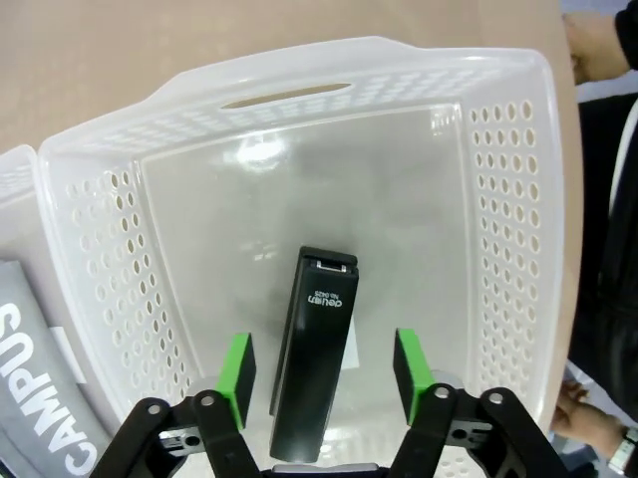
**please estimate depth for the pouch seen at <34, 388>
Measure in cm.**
From where the picture was taken, the pouch seen at <34, 388> is about 18.9 centimetres away.

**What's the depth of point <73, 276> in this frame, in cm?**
The estimated depth of point <73, 276> from the camera is 13.1 centimetres.

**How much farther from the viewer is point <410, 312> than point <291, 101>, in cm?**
Seen from the camera, point <410, 312> lies further off than point <291, 101> by about 7.2 centimetres.

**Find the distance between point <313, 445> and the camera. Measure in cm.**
Point <313, 445> is at a depth of 18.5 centimetres.

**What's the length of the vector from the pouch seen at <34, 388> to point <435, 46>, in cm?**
distance from the pouch seen at <34, 388> to point <435, 46> is roughly 34.9 centimetres

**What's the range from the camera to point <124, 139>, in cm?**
The depth at point <124, 139> is 14.0 centimetres.

